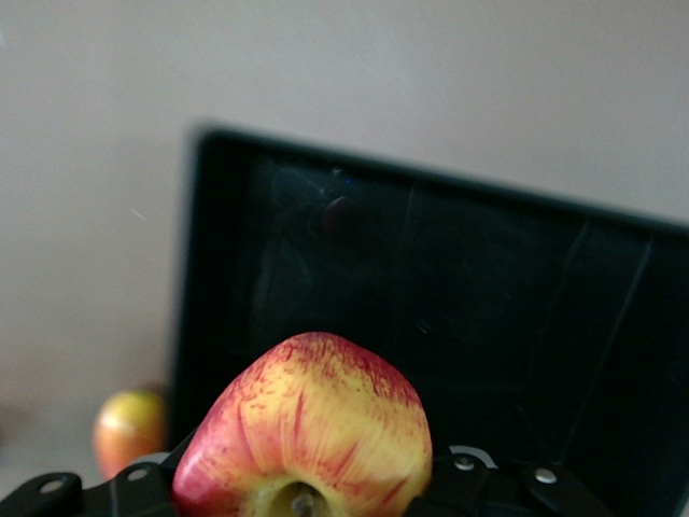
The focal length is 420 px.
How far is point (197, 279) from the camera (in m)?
0.254
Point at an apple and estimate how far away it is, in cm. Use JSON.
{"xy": [317, 433], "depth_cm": 9.5}
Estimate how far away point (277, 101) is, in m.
0.287
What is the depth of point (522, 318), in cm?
32.7
